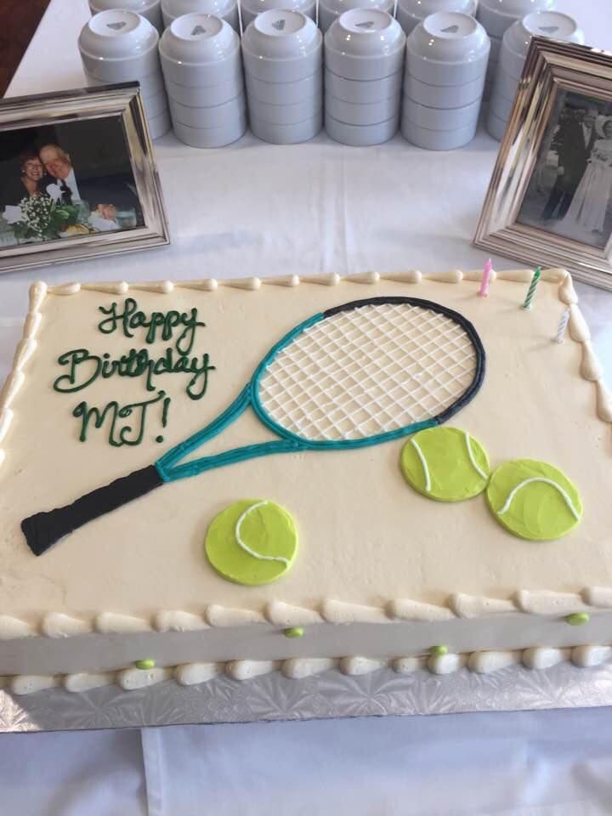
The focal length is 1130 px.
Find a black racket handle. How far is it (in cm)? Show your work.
Position in the image: (87, 507)
Opposite edges: (26, 540), (157, 473)
Apparent size = √((157 − 26)² + (540 − 473)²) = 147 px
Real size ≈ 9.4 cm
Distance from the camera = focal length × real size / apparent size = 1130 × 9.4 / 147 = 72.3 cm
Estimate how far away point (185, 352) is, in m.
0.81
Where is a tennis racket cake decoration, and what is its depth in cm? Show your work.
Position in the image: (320, 395)
Opposite edges: (21, 528), (473, 327)
Apparent size = √((473 − 21)² + (528 − 327)²) = 495 px
Real size ≈ 34.2 cm
Distance from the camera = focal length × real size / apparent size = 1130 × 34.2 / 495 = 78.1 cm
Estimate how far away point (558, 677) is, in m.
0.74
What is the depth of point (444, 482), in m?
0.73
